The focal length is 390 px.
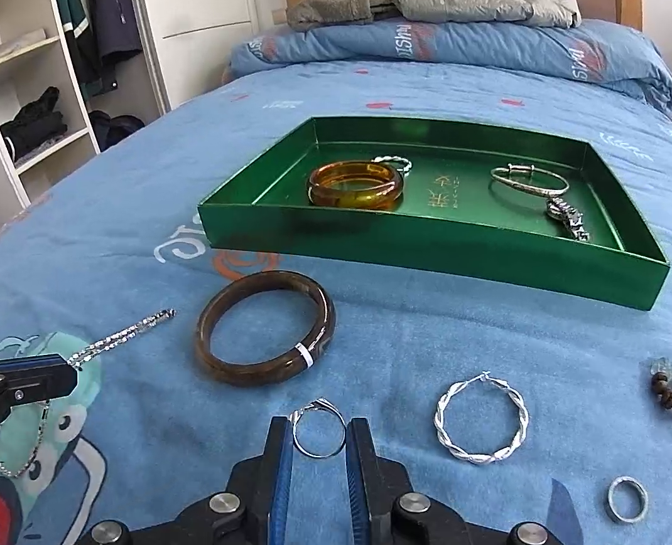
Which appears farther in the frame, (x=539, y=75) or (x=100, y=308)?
(x=539, y=75)

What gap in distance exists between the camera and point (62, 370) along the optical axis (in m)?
0.15

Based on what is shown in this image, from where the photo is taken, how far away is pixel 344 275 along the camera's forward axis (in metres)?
0.23

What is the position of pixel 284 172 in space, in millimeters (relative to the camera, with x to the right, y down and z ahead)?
(-47, -95, 357)

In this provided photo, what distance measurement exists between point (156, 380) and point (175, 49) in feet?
5.10

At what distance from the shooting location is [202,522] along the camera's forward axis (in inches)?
2.38

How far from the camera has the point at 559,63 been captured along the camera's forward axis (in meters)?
0.90

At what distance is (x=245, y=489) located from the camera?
0.07m

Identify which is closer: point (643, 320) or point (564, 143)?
point (643, 320)

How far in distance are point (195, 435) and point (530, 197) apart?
0.963 ft

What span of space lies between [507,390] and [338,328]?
0.09 meters

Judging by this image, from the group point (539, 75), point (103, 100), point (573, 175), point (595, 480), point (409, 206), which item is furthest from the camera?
point (103, 100)

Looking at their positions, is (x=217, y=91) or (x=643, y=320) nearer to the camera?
(x=643, y=320)

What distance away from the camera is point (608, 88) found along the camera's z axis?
0.88 metres

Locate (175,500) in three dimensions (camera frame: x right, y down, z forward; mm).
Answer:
(-67, 93, 130)

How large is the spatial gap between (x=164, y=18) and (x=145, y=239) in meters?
1.41

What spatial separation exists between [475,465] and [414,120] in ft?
1.12

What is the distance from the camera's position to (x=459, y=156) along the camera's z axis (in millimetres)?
360

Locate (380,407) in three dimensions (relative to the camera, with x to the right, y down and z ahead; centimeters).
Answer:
(1.9, 5.6, 15.3)

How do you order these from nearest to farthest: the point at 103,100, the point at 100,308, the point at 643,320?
the point at 643,320 < the point at 100,308 < the point at 103,100

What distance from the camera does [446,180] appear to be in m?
0.32

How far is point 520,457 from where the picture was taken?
125 mm

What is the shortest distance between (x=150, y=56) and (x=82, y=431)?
1509mm
